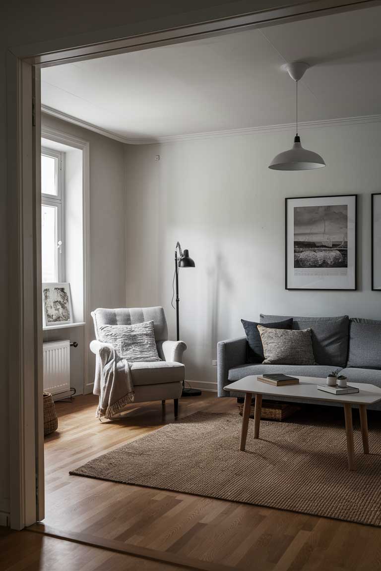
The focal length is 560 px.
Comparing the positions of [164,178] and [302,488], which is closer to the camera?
[302,488]

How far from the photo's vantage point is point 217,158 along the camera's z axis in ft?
20.0

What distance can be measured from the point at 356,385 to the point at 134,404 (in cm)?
232

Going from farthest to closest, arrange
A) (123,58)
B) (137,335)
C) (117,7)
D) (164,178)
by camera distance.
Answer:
(164,178), (137,335), (123,58), (117,7)

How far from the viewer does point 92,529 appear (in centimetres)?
267

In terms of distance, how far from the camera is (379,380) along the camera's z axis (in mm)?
4438

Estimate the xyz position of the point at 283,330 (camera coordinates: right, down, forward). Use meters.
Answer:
(0.86, 0.42, 5.20)

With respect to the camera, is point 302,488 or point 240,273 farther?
point 240,273

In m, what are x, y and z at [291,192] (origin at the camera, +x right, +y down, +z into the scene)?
(1.04, -0.95, 5.76)

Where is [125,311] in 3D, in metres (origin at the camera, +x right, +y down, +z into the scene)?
(-0.64, 0.25, 5.53)

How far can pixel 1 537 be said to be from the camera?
2592 millimetres

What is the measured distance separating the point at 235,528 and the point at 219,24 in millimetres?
2257

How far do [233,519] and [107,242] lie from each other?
398 cm

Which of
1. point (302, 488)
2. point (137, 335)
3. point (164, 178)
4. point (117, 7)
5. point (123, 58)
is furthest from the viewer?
point (164, 178)

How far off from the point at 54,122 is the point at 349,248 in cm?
312

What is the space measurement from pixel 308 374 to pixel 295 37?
8.57 feet

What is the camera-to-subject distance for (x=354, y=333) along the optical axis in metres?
5.18

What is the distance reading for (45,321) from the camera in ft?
17.9

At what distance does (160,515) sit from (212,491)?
40cm

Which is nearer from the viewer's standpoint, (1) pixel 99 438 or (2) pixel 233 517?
(2) pixel 233 517

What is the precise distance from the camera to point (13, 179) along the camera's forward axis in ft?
8.75

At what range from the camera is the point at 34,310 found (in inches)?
108

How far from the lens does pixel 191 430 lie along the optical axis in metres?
4.41
